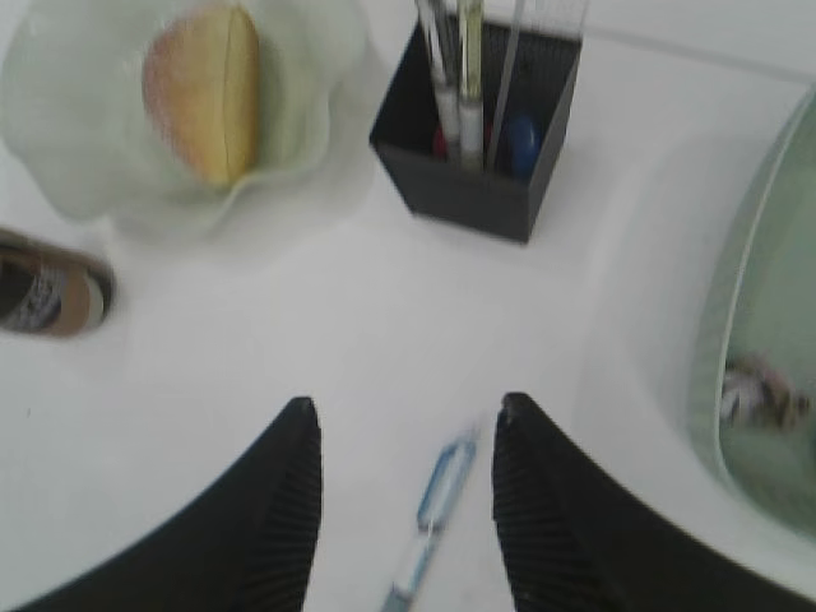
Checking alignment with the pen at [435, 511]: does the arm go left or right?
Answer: right
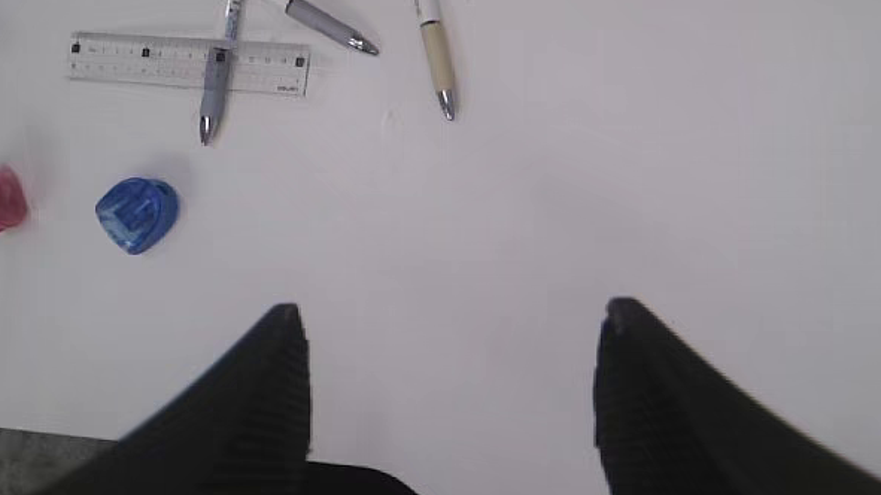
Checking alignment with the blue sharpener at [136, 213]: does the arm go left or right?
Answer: left
